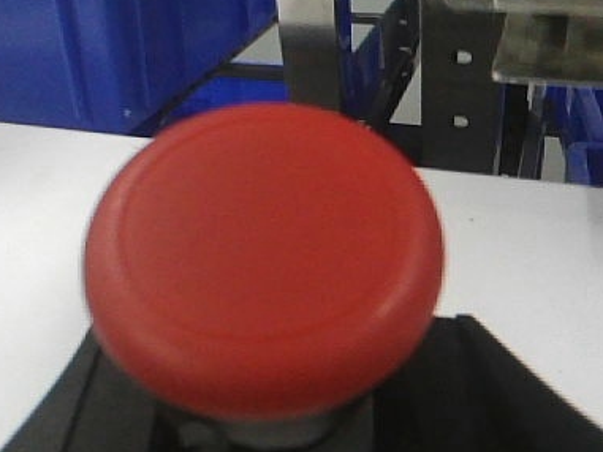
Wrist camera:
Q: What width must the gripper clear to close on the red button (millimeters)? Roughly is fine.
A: 36 mm
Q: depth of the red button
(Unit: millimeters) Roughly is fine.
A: 77 mm
